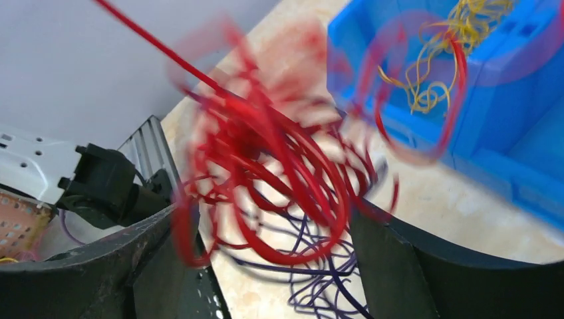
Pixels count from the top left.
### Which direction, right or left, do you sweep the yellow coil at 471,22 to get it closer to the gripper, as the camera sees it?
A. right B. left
B

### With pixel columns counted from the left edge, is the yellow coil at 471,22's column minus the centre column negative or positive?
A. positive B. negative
A

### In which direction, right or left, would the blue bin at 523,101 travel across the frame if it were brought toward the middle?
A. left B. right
A

